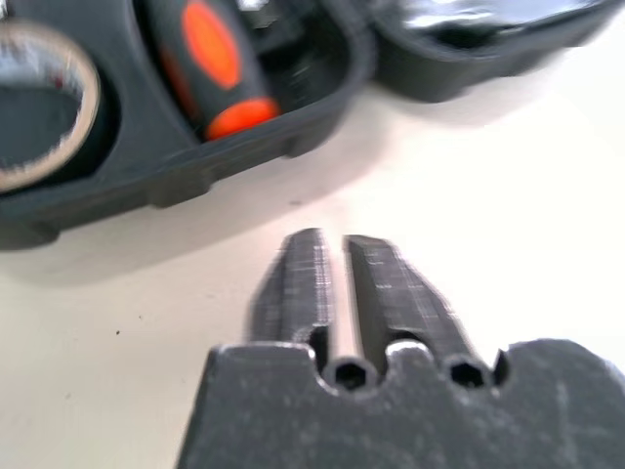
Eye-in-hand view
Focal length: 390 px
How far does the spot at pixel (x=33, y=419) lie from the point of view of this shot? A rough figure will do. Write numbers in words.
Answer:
Eleven centimetres.
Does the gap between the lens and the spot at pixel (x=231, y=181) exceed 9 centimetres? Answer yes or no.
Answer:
Yes.
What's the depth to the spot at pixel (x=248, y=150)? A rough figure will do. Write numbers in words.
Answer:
Eleven centimetres.
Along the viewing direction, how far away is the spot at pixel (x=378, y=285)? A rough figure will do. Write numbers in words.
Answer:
Seven centimetres.
